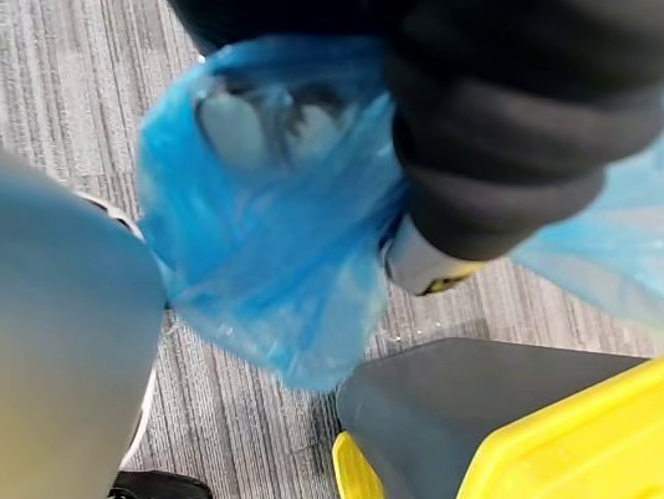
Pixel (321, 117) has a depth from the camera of 85 mm.
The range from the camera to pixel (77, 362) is 128 mm.
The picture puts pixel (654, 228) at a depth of 99 mm.
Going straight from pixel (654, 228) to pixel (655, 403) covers 250 mm.
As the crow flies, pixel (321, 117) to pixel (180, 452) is 607 mm.
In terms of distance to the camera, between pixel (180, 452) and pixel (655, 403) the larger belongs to pixel (180, 452).
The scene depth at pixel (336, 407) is 614 mm.
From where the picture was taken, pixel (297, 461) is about 595 mm away.
